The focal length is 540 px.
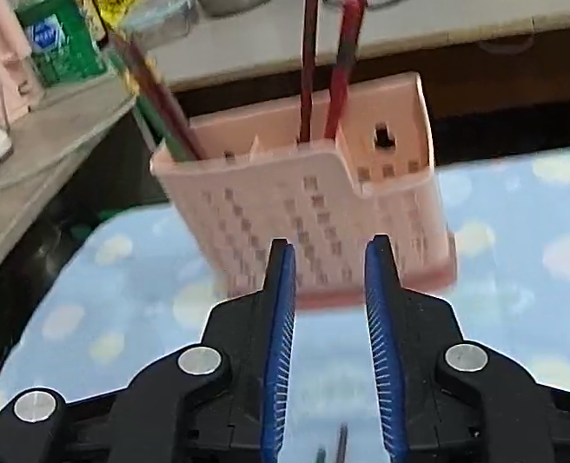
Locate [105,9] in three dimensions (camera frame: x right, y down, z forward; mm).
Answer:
(-405, -471, 1067)

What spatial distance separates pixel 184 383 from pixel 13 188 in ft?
2.086

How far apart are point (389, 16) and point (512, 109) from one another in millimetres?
260

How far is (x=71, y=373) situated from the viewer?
1.446ft

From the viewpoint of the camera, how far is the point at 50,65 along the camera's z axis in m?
0.871

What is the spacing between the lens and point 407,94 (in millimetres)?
343

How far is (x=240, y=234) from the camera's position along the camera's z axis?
15.11 inches

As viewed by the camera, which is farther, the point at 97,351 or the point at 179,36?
the point at 179,36

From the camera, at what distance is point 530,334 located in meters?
0.327

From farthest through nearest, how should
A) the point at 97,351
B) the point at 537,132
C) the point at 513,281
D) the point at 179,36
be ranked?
1. the point at 537,132
2. the point at 179,36
3. the point at 97,351
4. the point at 513,281

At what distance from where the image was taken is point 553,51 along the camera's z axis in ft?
2.344

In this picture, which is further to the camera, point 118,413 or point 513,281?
point 513,281

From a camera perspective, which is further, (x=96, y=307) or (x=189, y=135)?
(x=96, y=307)

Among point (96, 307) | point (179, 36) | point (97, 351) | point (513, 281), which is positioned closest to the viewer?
point (513, 281)

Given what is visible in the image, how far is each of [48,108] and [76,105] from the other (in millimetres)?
81

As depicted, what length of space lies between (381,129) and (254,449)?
1.053 feet

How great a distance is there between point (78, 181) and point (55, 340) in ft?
1.384

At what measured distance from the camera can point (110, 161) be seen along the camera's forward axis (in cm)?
88.7

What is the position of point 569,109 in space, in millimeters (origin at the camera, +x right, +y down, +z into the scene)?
(508, -203, 849)

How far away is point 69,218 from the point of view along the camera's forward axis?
81.5 cm

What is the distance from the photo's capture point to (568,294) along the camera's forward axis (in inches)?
13.28

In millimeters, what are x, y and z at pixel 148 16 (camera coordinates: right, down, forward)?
(-262, -389, 926)

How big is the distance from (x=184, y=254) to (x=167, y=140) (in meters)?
0.165
